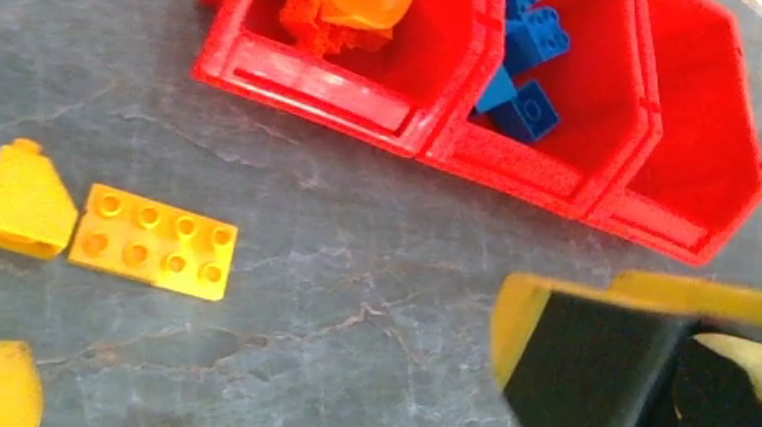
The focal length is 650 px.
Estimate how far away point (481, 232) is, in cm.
37.6
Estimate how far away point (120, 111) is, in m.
0.285
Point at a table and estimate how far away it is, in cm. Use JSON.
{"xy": [370, 278], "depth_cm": 32.5}
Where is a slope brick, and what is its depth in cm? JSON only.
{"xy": [22, 201], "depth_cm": 22.3}
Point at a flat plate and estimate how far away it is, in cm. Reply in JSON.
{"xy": [151, 240], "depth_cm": 26.5}
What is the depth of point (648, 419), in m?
0.159
